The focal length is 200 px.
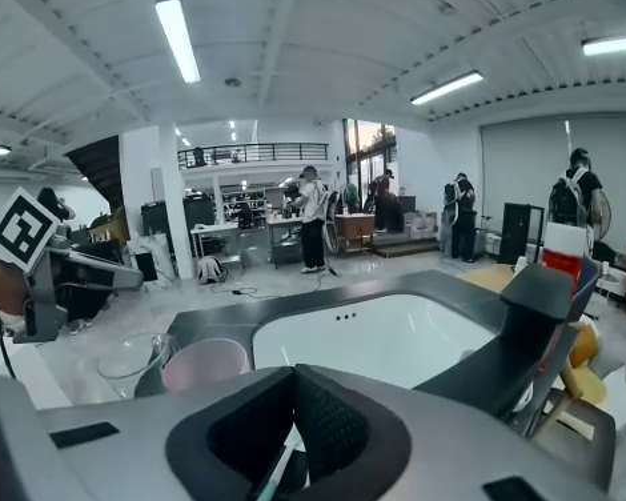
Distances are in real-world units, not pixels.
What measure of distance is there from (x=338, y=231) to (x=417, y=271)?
1.51 metres

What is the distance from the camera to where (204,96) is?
2.47 meters

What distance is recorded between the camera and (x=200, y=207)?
309.0cm

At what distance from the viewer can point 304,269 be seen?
295.9 centimetres

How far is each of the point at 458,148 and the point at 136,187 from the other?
6.25 meters

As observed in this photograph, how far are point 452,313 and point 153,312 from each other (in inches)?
103.75

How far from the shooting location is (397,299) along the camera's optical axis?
511mm

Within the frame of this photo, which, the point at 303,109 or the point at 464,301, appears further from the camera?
the point at 303,109

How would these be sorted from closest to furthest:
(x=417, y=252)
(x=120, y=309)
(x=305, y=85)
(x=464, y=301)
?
(x=464, y=301) → (x=120, y=309) → (x=305, y=85) → (x=417, y=252)

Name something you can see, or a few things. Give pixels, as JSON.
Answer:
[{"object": "teal toothbrush", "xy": [265, 500]}]

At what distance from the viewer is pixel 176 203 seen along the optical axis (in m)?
2.75

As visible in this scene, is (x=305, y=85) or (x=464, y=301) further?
(x=305, y=85)

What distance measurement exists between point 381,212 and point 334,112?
2.33 metres

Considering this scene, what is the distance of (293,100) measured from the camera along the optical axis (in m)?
3.07

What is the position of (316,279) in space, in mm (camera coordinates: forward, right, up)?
(2682, 46, -384)

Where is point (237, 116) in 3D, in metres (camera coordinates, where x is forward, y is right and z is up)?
(2.868, -1.192, 2.220)

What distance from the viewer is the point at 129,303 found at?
2030mm

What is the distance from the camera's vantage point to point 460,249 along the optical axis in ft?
10.76
